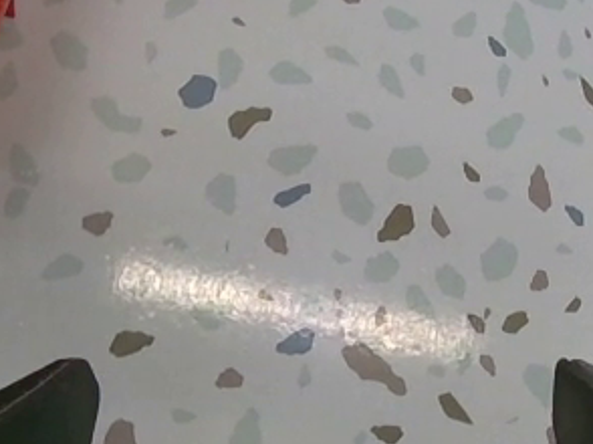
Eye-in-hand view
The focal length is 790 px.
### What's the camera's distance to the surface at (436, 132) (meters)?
It's about 0.337 m away.

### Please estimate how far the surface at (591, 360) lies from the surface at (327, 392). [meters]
Looks like 0.125 m.

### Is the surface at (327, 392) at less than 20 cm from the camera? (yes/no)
no

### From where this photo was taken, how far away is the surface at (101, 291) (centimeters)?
Estimated at 28.3 cm.

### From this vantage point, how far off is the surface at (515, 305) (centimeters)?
Its depth is about 33.2 cm.

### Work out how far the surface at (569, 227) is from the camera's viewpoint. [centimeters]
The camera is 34.8 cm from the surface at (569, 227).

